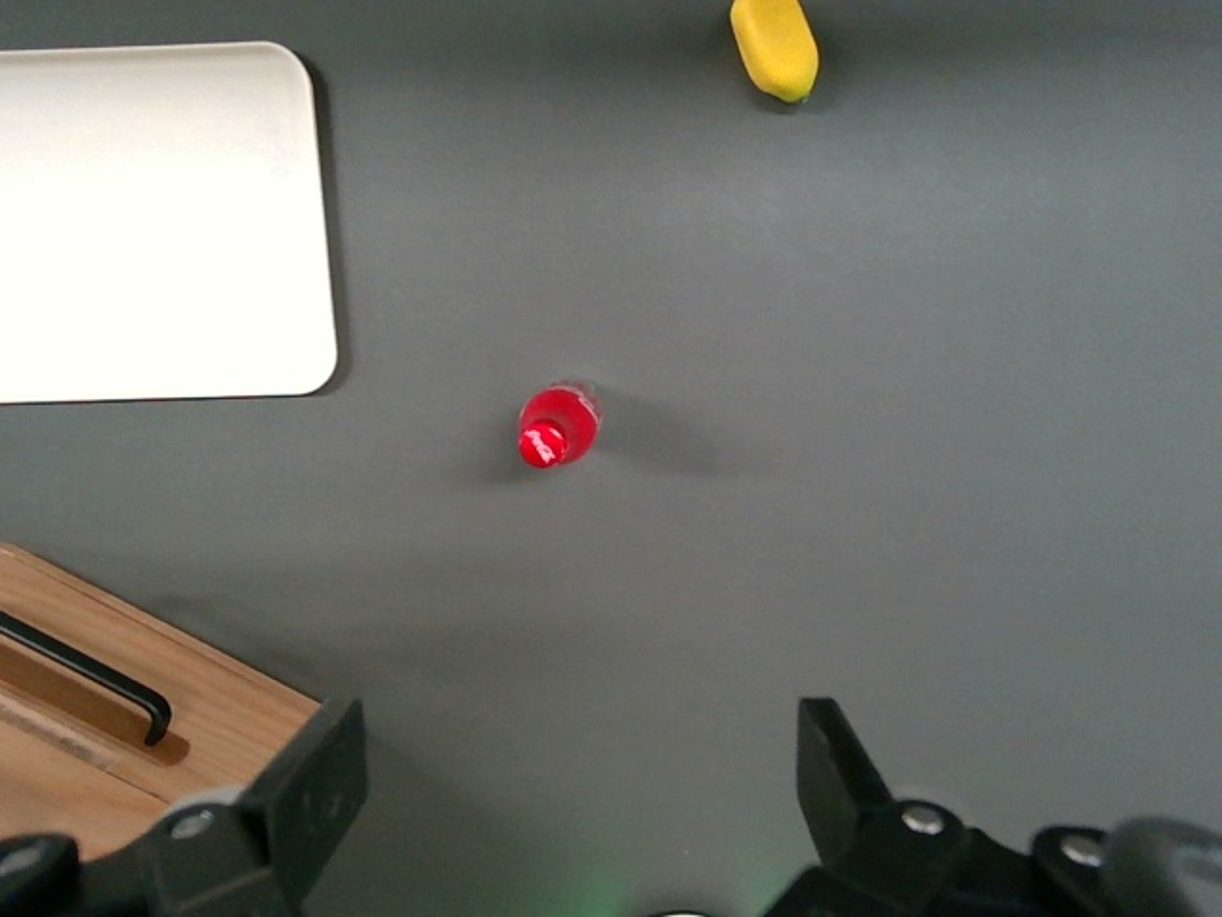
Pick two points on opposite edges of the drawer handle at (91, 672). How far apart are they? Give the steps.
Physical size ≈ 13.0 cm
Endpoints: (26, 622), (167, 730)
Apparent size = sqrt((167 - 26)^2 + (730 - 622)^2) = 178 px
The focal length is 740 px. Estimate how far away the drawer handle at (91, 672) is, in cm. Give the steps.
Distance = focal length * physical size / apparent size = 740 * 13.0 / 178 = 54.0 cm
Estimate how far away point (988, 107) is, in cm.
56.5
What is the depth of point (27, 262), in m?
0.594
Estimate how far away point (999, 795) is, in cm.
67.0
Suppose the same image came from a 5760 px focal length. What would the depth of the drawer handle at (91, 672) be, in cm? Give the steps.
Distance = focal length * physical size / apparent size = 5760 * 13.0 / 178 = 420.7 cm
